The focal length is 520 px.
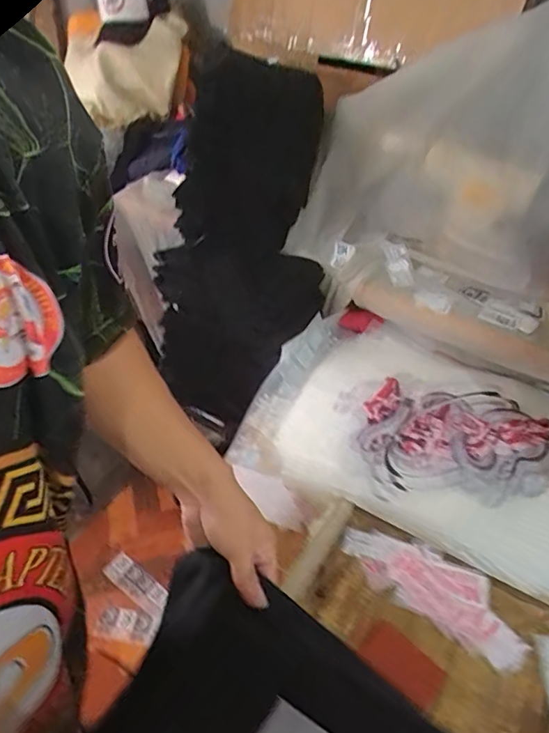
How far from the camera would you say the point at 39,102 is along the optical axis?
0.744 feet

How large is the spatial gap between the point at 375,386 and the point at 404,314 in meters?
0.16

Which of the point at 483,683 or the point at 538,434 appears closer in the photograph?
the point at 483,683

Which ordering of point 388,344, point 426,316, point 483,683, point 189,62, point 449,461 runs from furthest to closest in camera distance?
point 189,62, point 388,344, point 426,316, point 449,461, point 483,683

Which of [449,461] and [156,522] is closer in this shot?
[449,461]

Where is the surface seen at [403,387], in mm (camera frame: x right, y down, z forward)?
(251, 40, 1001)

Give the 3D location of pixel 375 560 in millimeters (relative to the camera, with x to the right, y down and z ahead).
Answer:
(123, 238, 628)

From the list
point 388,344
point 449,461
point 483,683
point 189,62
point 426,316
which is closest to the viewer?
point 483,683

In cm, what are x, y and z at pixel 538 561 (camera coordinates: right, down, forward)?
(37.1, 27.4, 71.6)

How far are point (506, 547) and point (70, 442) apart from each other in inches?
25.84

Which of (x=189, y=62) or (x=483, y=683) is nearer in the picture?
(x=483, y=683)

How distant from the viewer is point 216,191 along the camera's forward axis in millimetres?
1148

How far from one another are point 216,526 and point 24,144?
361mm

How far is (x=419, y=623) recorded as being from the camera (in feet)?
1.87

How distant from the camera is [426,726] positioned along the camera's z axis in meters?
0.40

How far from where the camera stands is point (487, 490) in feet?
2.59

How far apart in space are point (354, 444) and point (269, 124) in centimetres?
70.0

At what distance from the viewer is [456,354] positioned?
40.93 inches

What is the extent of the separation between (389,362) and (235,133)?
0.60m

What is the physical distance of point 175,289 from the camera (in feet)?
3.22

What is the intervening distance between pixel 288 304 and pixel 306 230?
6.96 inches

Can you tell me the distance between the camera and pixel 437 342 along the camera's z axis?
1.04 meters

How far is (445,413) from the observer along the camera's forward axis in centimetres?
92.9
